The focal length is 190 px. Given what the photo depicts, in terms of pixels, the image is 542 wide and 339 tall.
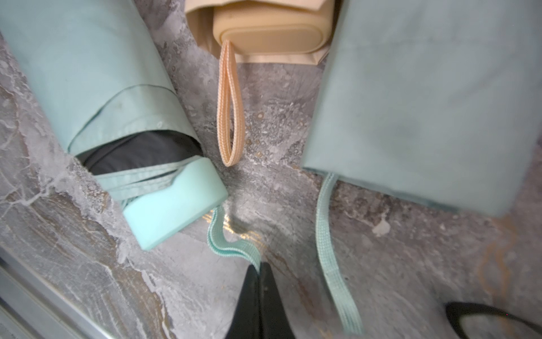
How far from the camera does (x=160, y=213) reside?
0.089 metres

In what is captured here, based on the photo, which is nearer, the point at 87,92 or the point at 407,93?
the point at 407,93

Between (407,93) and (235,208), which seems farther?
(235,208)

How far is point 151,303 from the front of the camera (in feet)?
0.409

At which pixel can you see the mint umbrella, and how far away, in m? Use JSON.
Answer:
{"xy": [175, 205], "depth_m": 0.088}

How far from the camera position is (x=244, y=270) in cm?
11.0

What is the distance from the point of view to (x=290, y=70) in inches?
4.03

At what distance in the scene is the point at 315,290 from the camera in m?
0.101

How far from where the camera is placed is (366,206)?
9.5cm

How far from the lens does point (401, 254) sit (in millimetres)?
92

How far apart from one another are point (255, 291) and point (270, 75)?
0.322ft

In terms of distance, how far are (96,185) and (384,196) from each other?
18.1 centimetres

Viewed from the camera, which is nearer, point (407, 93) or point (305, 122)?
point (407, 93)

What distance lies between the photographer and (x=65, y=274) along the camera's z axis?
0.464ft

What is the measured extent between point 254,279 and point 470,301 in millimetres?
99

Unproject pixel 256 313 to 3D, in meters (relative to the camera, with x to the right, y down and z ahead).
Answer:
(-0.002, 0.047, 0.066)

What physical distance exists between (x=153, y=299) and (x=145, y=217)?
7.0 centimetres

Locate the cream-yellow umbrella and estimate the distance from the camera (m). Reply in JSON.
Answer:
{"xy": [270, 35], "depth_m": 0.082}

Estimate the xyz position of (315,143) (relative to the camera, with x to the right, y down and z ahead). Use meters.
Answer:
(0.018, -0.007, 0.064)
